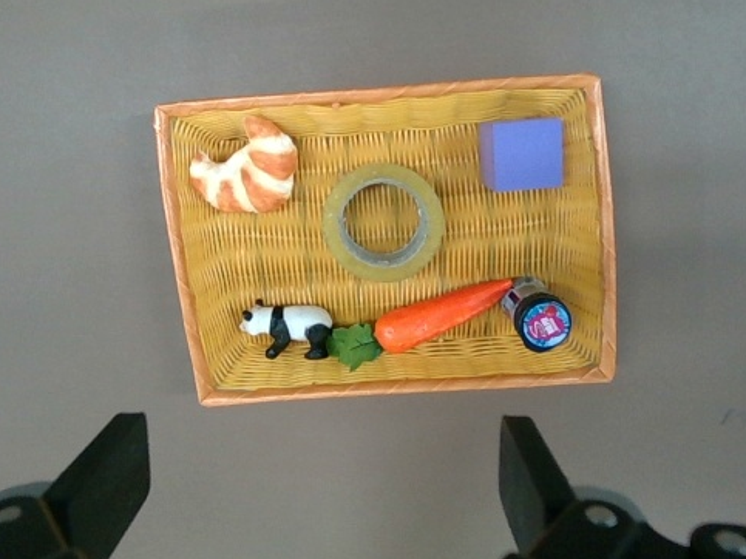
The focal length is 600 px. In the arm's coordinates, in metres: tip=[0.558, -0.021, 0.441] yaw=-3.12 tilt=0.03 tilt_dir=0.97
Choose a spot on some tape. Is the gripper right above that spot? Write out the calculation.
Tape: pixel (379, 266)
Going straight down, the gripper lands at: (359, 238)
Error right in the image ≈ 0.020 m
Error up in the image ≈ -0.021 m
Image right, in the arm's axes = (cos(yaw), sin(yaw)) = (cos(-3.12), sin(-3.12)) = (-1.000, -0.022)
Image up, in the arm's axes = (-sin(yaw), cos(yaw)) = (0.022, -1.000)
Move = error right × image right + error up × image up = 0.020 × (-1.000, -0.022) + (-0.021) × (0.022, -1.000) = (-0.020, 0.021) m
Target = tip + move = (0.558, -0.021) + (-0.020, 0.021) = (0.538, 0.000) m
Length of the move = √((-0.020)² + 0.021²) = 0.029 m
Lined up (within 0.02 m)? 0.029 ≥ 0.02, so no
